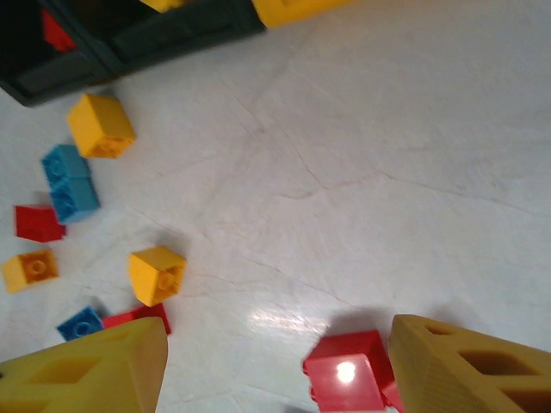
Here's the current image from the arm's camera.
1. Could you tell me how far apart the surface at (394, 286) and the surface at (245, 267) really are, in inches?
4.0 inches
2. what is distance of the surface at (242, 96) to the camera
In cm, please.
23.2 centimeters
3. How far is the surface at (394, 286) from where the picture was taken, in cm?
19.7 centimeters
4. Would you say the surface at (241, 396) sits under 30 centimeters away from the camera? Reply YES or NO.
YES
